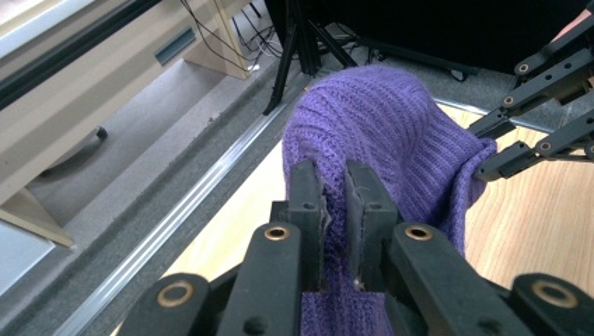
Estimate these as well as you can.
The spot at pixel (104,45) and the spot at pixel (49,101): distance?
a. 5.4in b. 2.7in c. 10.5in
c. 10.5in

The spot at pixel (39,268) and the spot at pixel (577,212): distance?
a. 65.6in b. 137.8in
a. 65.6in

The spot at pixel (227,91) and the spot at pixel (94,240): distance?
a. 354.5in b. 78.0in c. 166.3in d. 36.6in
d. 36.6in

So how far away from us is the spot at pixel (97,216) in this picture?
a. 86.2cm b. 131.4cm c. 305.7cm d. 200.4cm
b. 131.4cm

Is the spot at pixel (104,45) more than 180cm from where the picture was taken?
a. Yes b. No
b. No

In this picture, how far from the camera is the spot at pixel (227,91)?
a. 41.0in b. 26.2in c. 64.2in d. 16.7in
c. 64.2in

